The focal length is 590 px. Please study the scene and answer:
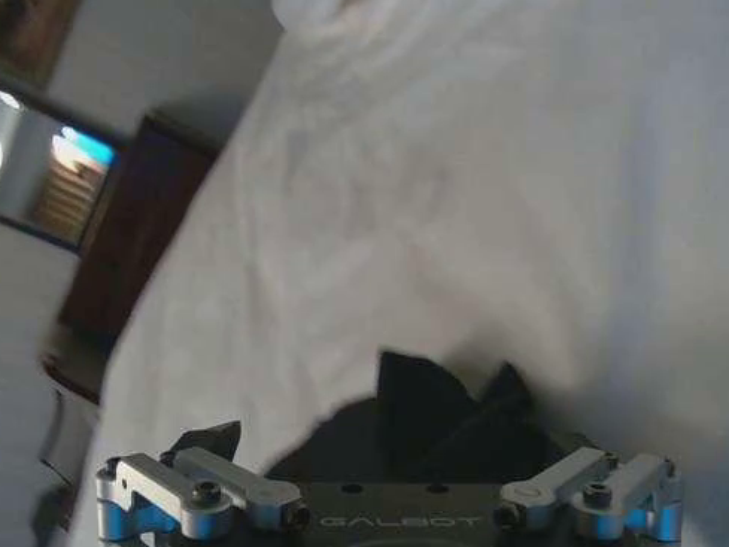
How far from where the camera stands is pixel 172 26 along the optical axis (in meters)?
3.044

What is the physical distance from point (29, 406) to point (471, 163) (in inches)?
152.60

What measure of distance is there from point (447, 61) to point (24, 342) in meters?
3.610

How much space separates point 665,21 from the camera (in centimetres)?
22.2

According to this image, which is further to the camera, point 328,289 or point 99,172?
point 99,172

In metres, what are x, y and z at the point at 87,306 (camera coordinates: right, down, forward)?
(-1.401, 0.166, 2.903)

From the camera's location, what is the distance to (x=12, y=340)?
10.885 feet

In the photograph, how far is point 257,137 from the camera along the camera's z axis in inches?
31.91

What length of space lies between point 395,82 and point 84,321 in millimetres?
2863

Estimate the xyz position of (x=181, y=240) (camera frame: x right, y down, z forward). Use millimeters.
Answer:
(-418, -74, 1322)

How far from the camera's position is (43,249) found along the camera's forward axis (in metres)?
3.213

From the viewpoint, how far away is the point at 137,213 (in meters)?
2.829

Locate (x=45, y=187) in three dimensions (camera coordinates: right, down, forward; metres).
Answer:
(-1.708, -0.463, 3.092)

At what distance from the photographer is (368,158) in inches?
17.76

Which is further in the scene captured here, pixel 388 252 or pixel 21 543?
pixel 21 543

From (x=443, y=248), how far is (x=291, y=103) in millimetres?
494

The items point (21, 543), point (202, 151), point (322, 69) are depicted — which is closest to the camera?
point (322, 69)

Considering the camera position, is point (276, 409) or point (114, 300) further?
point (114, 300)

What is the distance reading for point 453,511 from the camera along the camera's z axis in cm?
12.5

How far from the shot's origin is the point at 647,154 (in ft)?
0.667

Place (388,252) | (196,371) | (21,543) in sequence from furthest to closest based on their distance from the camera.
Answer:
(21,543), (196,371), (388,252)

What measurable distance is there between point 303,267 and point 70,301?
2.781 m

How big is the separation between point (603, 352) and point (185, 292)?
0.831 m
